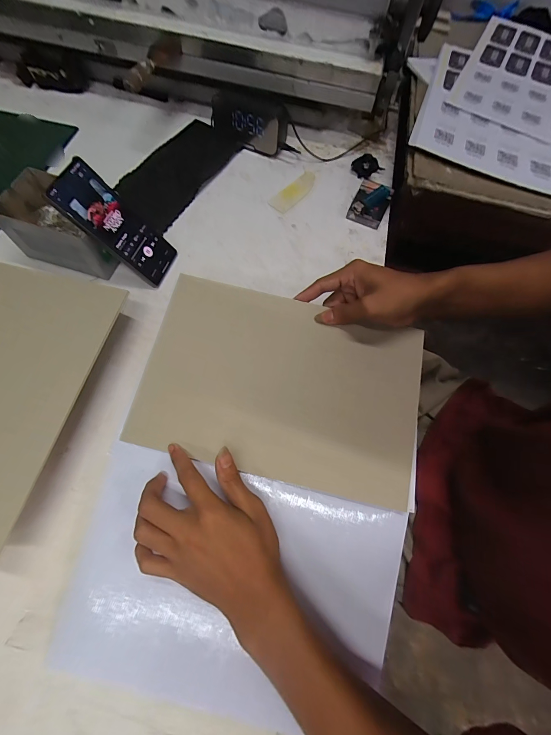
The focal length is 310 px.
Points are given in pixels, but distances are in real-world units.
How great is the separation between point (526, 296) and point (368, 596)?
0.357 meters

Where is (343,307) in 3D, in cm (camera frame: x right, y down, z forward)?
(7.7, -6.8, 34.9)

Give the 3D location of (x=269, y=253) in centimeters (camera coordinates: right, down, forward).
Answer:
(-1.0, -19.2, 51.4)

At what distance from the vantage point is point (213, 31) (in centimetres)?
59.3

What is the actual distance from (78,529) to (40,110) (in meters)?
0.822

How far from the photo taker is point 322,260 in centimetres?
50.7

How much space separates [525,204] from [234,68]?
1.851 feet

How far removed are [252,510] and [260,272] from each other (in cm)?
35.8

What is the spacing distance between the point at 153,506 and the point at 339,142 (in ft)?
2.446

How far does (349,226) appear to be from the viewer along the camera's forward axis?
0.543m

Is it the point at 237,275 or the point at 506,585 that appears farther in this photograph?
the point at 237,275

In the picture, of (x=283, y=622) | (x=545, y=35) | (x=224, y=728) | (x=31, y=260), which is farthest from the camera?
(x=545, y=35)

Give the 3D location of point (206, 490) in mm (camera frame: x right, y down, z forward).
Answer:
(-63, 111, 278)

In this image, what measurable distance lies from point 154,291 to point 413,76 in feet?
2.207

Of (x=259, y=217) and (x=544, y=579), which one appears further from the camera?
(x=259, y=217)

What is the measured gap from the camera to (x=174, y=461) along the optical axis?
0.303m

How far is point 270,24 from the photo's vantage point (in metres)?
0.599

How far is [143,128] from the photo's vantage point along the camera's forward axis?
0.634 meters

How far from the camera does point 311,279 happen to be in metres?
0.489

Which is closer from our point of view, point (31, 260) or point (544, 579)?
point (544, 579)

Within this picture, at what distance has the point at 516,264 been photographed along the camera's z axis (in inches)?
13.53

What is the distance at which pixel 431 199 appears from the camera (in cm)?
51.1

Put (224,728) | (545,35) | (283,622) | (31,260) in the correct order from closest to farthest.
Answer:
1. (283,622)
2. (224,728)
3. (31,260)
4. (545,35)
